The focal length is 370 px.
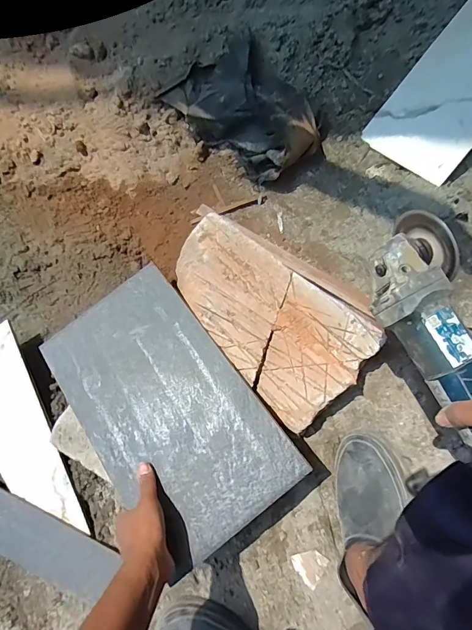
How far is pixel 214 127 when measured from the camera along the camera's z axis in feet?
2.333

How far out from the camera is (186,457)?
50.9cm

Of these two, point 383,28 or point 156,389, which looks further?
point 383,28

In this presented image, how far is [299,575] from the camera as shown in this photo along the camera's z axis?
563mm

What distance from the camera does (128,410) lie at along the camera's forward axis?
21.48 inches

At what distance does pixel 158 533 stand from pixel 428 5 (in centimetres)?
97.3

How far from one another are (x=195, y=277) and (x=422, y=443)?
1.418 ft

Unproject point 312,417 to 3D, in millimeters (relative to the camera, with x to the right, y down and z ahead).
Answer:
(112, 151, 550)

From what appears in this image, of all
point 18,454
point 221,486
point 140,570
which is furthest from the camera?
point 18,454

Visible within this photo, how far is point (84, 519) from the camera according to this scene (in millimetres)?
604

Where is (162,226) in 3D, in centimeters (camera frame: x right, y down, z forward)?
(-13.9, -16.9, 71.3)

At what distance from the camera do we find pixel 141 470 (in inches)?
19.83

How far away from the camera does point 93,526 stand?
60.3cm

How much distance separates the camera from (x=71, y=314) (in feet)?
2.314

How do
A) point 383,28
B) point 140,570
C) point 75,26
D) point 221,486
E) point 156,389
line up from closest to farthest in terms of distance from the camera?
1. point 140,570
2. point 221,486
3. point 156,389
4. point 383,28
5. point 75,26

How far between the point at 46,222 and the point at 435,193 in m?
0.728

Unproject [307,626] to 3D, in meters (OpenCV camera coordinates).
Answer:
(0.104, 0.455, 0.546)

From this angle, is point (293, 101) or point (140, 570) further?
point (293, 101)

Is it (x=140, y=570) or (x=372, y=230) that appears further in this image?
(x=372, y=230)

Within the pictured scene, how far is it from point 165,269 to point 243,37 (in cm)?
45.1

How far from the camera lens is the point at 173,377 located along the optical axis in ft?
1.797

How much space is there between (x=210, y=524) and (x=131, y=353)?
26.3 cm

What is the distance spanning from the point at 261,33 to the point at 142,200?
375mm
